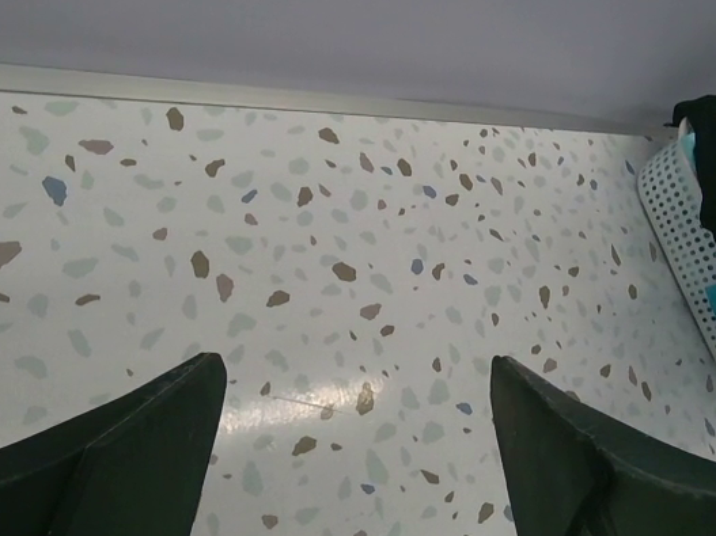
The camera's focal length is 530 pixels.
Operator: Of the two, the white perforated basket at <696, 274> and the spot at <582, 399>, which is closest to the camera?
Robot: The spot at <582, 399>
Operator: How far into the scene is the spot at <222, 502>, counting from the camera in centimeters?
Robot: 33.4 centimetres
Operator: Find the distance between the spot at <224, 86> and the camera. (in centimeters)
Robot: 45.1 centimetres
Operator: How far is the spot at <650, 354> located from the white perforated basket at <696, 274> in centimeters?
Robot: 11.7 centimetres
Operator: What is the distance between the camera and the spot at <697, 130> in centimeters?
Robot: 57.2 centimetres
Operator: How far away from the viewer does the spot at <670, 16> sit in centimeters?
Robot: 52.5 centimetres
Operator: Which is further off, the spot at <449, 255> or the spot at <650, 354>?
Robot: The spot at <650, 354>
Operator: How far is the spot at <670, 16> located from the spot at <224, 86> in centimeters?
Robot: 44.9 centimetres
